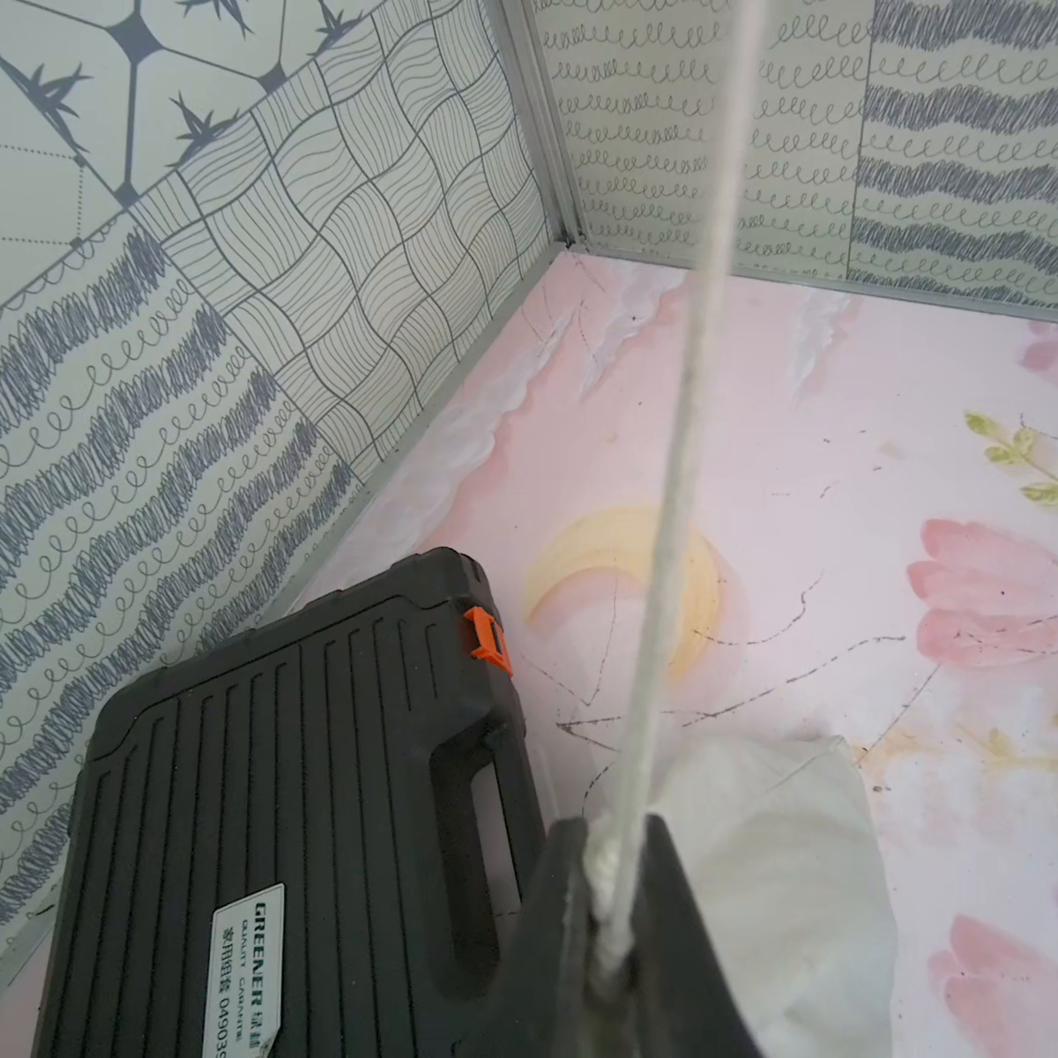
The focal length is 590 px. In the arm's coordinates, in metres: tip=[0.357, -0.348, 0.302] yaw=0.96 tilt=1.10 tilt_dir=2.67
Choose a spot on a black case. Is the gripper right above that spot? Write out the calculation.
Black case: pixel (286, 758)
Going straight down, the gripper lands at: (749, 929)
Gap right in the image: about -0.252 m
Gap up in the image: about 0.080 m
Image right, in the arm's axes = (cos(yaw), sin(yaw)) = (cos(0.96), sin(0.96)) = (0.574, 0.819)
Image up, in the arm's axes = (-sin(yaw), cos(yaw)) = (-0.819, 0.574)
Move = gap right * image right + gap up * image up = -0.252 * (0.574, 0.819) + 0.080 * (-0.819, 0.574) = (-0.210, -0.160) m
Target = tip + move = (0.357, -0.348) + (-0.210, -0.160) = (0.147, -0.508) m
Length of the move = sqrt((-0.210)^2 + (-0.160)^2) = 0.264 m
Lined up (within 0.02 m)? 0.264 >= 0.02, so no
